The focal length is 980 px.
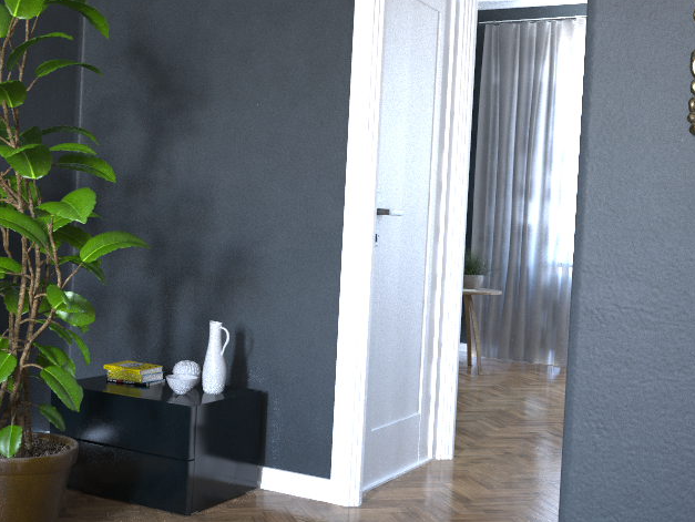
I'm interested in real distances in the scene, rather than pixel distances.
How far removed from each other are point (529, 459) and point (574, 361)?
257 centimetres

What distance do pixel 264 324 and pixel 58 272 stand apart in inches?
44.7

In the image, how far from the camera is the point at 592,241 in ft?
7.00

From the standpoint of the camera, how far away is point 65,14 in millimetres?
4180

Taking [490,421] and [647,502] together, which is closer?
[647,502]

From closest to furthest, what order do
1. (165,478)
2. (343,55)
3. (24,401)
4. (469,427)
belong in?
(24,401) → (165,478) → (343,55) → (469,427)

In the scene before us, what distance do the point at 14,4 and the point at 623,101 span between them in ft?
6.00

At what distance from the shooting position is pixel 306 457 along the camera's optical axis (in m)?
3.77

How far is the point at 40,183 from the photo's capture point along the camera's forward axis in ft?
13.5

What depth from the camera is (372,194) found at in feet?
11.9

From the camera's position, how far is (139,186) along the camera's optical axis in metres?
4.14

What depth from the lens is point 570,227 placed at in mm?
7878

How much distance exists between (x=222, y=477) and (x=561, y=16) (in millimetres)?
5793

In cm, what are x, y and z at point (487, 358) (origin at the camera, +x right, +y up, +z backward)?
(116, -81, -822)

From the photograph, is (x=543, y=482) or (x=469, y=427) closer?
(x=543, y=482)

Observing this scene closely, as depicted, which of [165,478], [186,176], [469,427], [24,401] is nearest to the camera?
[24,401]

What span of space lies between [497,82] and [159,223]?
4.78 meters

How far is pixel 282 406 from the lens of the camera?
3819mm

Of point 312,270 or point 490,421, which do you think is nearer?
point 312,270

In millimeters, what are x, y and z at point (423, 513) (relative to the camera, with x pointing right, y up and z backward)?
(278, -923, -3618)

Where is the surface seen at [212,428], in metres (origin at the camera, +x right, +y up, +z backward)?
(-0.48, -0.60, -3.49)

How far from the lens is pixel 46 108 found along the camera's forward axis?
4.11 meters

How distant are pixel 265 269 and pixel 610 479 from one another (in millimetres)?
1990
